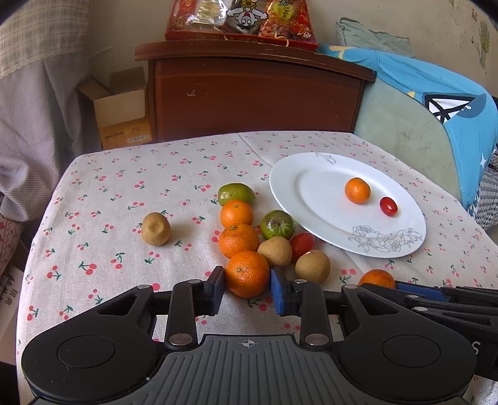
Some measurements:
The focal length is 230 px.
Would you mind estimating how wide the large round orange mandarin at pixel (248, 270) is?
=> 2.9 centimeters or so.
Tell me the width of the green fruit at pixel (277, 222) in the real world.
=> I'd say 2.9 centimeters.
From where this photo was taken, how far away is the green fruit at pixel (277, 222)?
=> Roughly 18.8 centimeters from the viewpoint.
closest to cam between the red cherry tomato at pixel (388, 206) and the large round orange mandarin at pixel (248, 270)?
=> Looks like the large round orange mandarin.
